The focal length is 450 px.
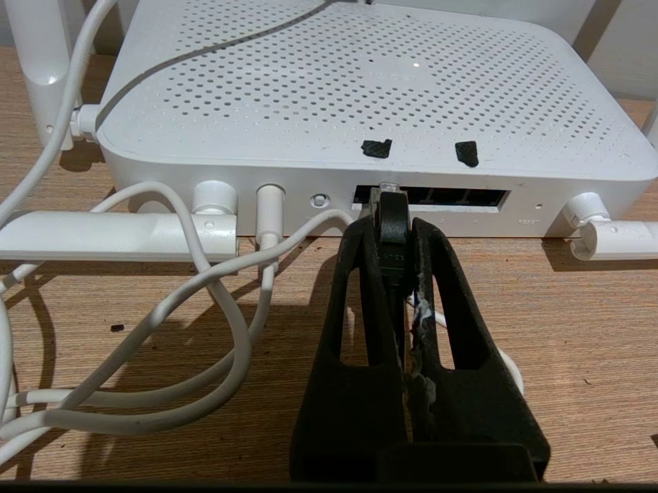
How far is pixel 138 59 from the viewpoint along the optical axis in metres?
0.158

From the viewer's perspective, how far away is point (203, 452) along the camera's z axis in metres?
0.113

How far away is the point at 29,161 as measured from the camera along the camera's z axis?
167mm

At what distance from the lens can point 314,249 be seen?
0.522ft

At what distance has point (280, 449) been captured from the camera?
0.116 m

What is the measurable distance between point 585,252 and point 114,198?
0.154 m

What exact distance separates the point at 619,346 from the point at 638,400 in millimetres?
19

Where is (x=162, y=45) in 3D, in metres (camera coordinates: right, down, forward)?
(-0.060, -0.073, 0.164)

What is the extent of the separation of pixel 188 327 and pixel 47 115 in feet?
0.272

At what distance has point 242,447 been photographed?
0.379ft

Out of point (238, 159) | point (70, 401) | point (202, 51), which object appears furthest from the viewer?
point (202, 51)

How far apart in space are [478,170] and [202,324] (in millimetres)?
99

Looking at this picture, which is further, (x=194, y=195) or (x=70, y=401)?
(x=194, y=195)

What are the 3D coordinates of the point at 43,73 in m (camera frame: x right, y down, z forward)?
(-0.087, -0.053, 0.140)

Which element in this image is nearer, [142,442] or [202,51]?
[142,442]

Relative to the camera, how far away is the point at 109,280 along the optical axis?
142mm

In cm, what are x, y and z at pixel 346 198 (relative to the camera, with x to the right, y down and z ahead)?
(0.6, -1.6, 14.7)

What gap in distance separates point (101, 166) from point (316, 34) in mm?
97

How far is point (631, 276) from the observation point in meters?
0.169

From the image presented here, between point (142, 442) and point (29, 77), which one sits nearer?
point (142, 442)

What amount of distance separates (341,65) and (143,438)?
0.140m

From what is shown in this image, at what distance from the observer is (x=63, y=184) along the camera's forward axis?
16.2 cm

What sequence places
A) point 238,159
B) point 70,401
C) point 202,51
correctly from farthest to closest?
point 202,51 > point 238,159 > point 70,401
